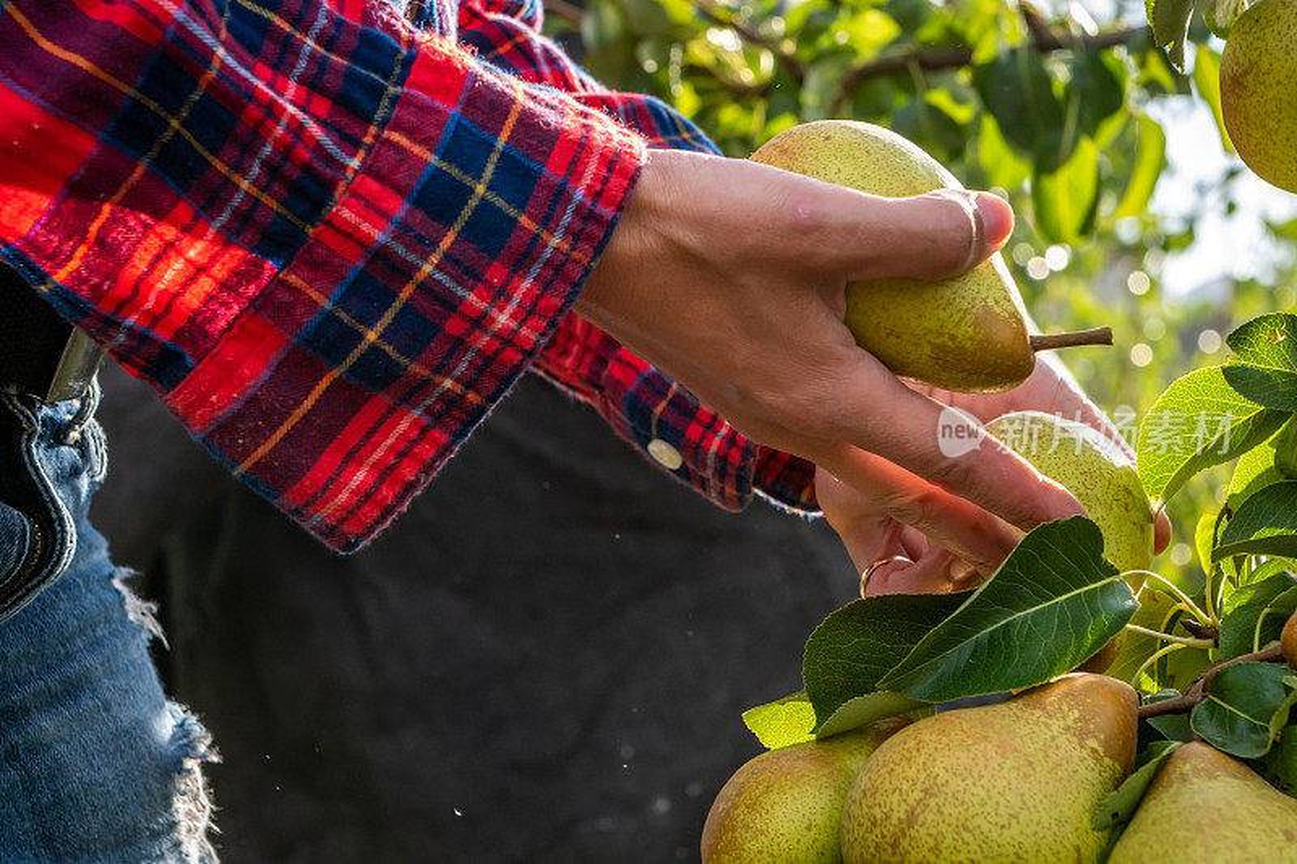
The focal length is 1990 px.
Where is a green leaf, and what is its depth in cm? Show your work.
Location: (1022, 621)
Edges: (905, 692), (1112, 566)
Span in pixels = sqrt((1112 - 905)^2 + (692 - 566)^2) = 242 px
Actual span ≈ 6.8 cm
Depth = focal length * actual span / span in pixels = 1990 * 6.8 / 242 = 55.9 cm
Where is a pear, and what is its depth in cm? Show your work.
Location: (915, 308)
Edges: (811, 124), (1005, 389)
Span in pixels = sqrt((1005 - 811)^2 + (389 - 124)^2) = 328 px
Actual span ≈ 10.5 cm
Depth = focal length * actual span / span in pixels = 1990 * 10.5 / 328 = 63.7 cm
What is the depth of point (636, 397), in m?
0.825
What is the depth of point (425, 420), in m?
0.630
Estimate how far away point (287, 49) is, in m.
0.578
